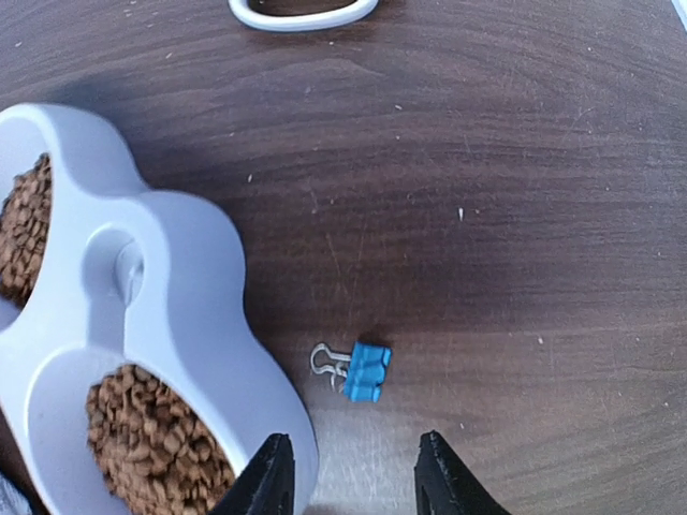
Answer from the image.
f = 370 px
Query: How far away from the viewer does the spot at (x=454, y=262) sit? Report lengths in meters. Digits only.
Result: 0.171
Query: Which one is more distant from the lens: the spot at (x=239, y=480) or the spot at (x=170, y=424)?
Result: spot at (x=170, y=424)
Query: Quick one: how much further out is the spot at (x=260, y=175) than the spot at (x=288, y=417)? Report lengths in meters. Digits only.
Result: 0.033
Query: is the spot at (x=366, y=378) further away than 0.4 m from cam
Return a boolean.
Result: False
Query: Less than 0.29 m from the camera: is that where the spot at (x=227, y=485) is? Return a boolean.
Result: True
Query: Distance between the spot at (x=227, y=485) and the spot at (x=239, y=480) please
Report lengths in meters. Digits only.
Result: 0.100
